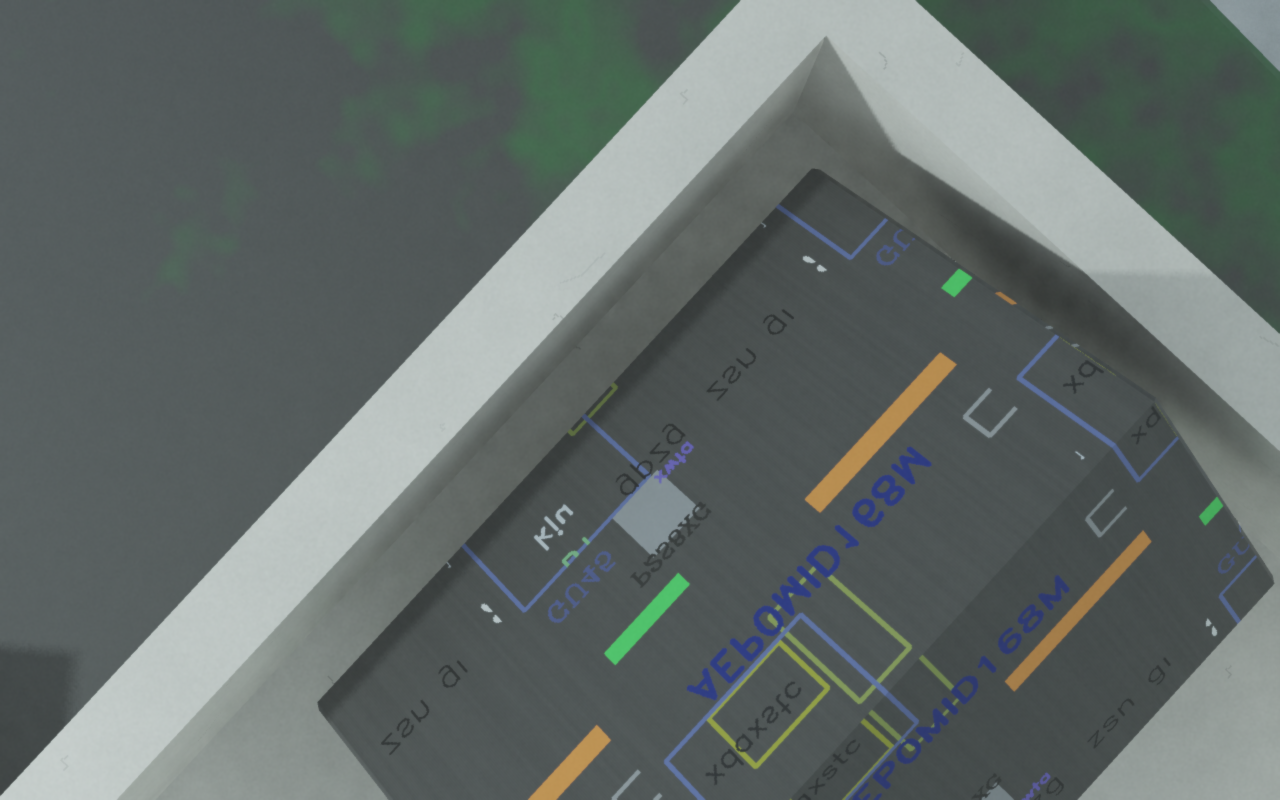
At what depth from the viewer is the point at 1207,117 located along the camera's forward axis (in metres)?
0.419

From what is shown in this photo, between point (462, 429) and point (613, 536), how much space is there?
0.030m

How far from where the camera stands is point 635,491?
1.160 feet

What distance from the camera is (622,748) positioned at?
1.084 feet

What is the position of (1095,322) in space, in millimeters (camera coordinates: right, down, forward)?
(76, -13, 367)

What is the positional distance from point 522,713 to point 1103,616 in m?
0.091

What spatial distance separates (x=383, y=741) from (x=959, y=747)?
3.65 inches

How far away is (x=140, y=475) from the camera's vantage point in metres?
0.417

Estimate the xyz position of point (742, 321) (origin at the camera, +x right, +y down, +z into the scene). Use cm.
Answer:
(1.7, -1.3, 36.0)

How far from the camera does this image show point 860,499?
0.331m

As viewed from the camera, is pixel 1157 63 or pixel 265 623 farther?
pixel 1157 63

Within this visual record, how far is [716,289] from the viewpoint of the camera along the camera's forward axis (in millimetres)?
366

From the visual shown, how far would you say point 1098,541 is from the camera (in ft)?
1.062

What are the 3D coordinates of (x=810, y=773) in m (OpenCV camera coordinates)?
(0.024, 0.053, 0.312)

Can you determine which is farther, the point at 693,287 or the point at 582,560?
the point at 693,287

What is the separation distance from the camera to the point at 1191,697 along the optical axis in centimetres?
41.2

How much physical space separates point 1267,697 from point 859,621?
128mm

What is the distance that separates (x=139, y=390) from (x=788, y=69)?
0.485 ft

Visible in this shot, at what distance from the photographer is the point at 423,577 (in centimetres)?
41.3

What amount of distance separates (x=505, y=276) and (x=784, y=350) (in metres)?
0.047
